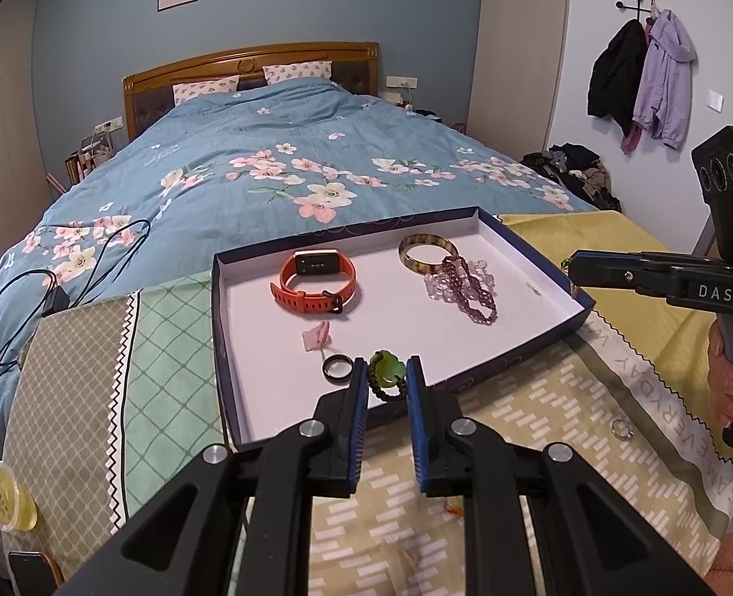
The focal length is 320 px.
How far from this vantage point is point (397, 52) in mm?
1812

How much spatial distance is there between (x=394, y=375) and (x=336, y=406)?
0.037 m

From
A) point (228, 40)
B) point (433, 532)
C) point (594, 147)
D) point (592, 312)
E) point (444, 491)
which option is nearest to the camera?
point (444, 491)

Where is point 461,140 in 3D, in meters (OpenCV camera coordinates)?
(0.354, -0.592, 1.054)

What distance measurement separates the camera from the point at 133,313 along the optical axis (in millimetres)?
244

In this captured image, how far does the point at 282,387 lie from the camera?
0.203 m

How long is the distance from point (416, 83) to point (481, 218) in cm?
229.0

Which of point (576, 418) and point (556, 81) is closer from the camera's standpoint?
point (576, 418)

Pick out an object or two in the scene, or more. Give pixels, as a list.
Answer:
- black ring (337, 367)
- orange watch (318, 284)
- tortoiseshell bangle (428, 253)
- silver ring (622, 429)
- yellow tub (8, 496)
- pink ring (318, 338)

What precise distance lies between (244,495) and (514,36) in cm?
259.4

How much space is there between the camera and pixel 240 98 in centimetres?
144.1

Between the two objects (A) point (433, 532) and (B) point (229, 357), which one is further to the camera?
(B) point (229, 357)

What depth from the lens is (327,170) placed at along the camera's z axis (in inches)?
28.76

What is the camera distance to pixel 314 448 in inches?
2.99

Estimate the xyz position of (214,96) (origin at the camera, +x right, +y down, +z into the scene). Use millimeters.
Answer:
(-908, -1150, 1419)

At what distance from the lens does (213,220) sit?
463mm

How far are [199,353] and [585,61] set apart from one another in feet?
7.028

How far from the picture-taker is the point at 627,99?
2.886 feet
